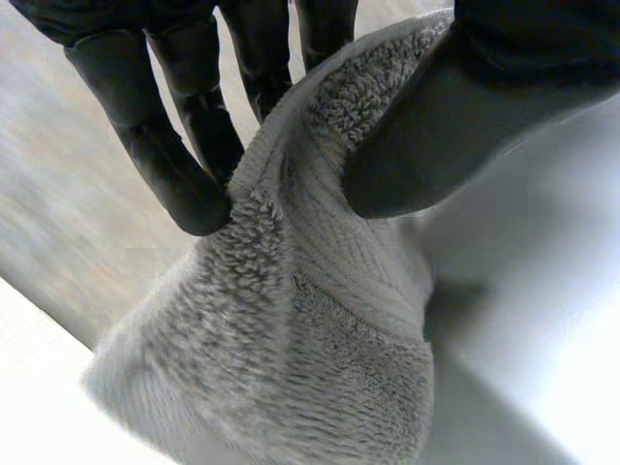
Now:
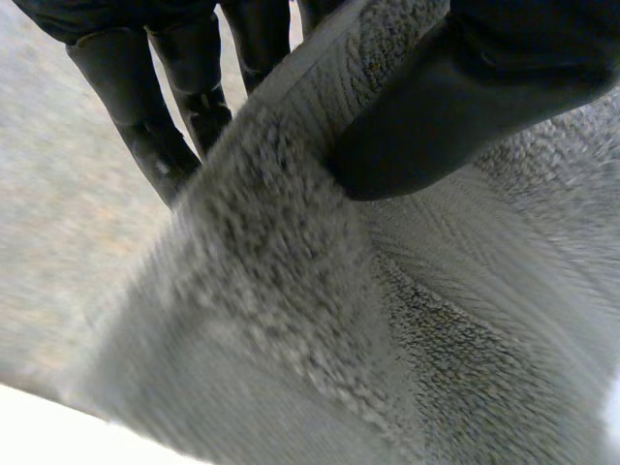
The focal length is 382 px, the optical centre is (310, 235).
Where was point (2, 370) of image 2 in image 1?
[86, 330]
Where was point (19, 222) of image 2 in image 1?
[131, 197]
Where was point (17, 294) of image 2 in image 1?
[113, 265]
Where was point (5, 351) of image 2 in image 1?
[92, 313]
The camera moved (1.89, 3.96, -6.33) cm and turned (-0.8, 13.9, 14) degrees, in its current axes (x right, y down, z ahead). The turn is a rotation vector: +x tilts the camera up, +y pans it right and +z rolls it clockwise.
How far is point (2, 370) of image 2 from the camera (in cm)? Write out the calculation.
In image 1: (86, 330)
Lens distortion: small
With the camera's turn undone = (86, 330) rotated by (0.8, -13.9, -14) degrees = (-22, 416)
Shift in y = 416 - 370 = 46 px
Pixels from centre = 416 - 235 = 181 px
Depth = (focal length · move down - pixels from centre · move ahead) / shift = (382 · 3.96 - 181 · (-6.33)) / 46 = (1512.72 - (-1145.73)) / 46 = 2658.45 / 46 = 57.8 cm
